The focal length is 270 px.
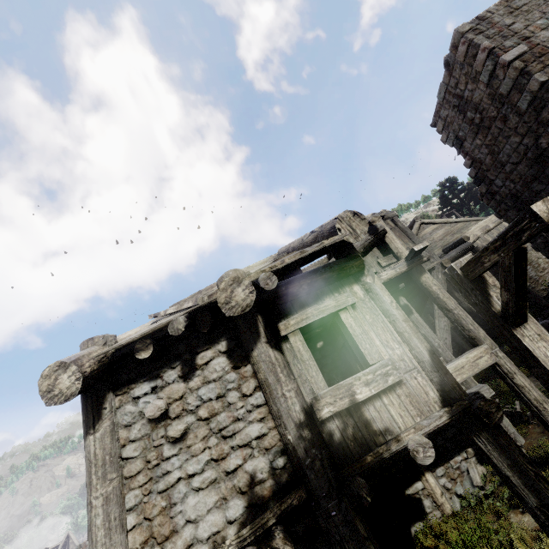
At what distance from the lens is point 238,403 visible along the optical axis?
398 centimetres

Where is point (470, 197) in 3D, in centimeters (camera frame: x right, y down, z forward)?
(3691, -1446, 5169)

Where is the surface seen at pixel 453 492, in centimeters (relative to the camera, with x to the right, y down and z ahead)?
(456, 557, 700)

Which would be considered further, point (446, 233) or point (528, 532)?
point (446, 233)

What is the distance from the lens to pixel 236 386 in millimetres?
4094

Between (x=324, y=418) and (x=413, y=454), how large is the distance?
3.77ft

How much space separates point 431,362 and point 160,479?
4.07 metres

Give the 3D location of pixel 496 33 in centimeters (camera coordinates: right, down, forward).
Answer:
(742, -805, 919)

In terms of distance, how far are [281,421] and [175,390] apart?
66.2 inches

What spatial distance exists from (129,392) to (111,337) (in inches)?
41.9

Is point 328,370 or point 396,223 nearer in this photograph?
point 328,370

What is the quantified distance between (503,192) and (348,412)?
13.2 meters

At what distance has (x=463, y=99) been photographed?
435 inches

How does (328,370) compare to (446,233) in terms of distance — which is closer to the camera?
(328,370)

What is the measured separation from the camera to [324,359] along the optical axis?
8727 millimetres

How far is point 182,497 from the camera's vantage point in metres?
3.50

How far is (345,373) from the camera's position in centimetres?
848

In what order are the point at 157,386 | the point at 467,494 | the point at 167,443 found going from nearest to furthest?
the point at 167,443
the point at 157,386
the point at 467,494

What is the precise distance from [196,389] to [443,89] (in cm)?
1468

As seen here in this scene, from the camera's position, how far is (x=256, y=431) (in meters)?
3.78

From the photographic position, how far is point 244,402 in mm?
3973

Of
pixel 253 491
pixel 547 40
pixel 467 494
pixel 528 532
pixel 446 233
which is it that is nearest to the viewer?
pixel 253 491

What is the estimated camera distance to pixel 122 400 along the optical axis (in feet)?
13.6
